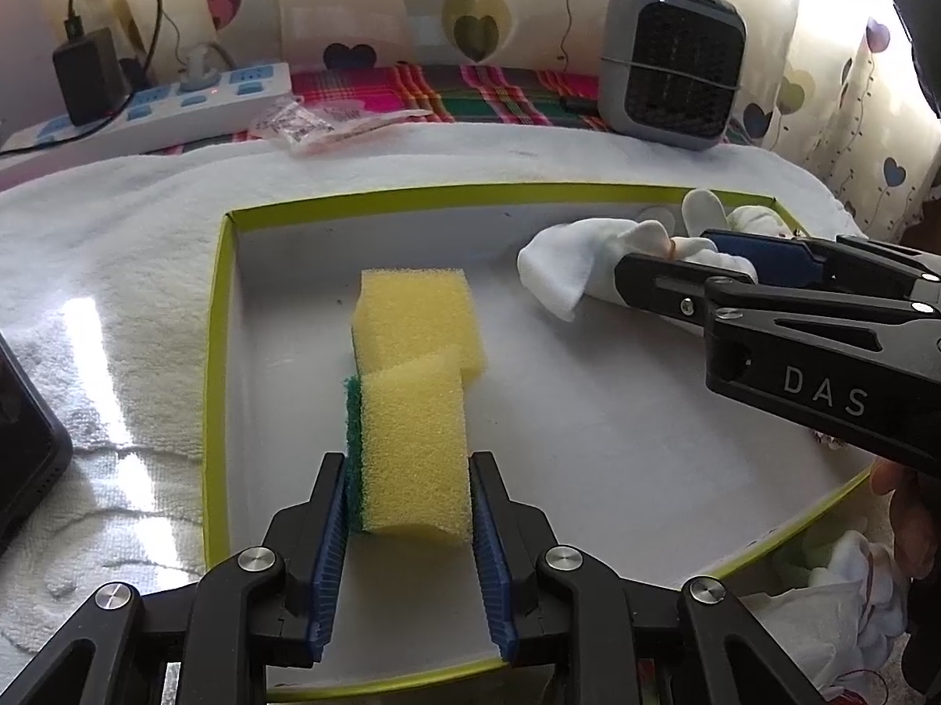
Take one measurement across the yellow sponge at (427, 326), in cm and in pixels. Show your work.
True size ≈ 3.5 cm
Edge pixels: (352, 326), (477, 326)
Size in the image = 477 − 352 = 125 px
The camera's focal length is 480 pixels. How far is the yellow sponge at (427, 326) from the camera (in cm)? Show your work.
Distance from the camera = focal length × true size / size in the image = 480 × 3.5 / 125 = 13.4 cm
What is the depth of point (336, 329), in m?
0.168
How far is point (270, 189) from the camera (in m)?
0.226
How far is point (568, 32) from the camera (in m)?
0.365
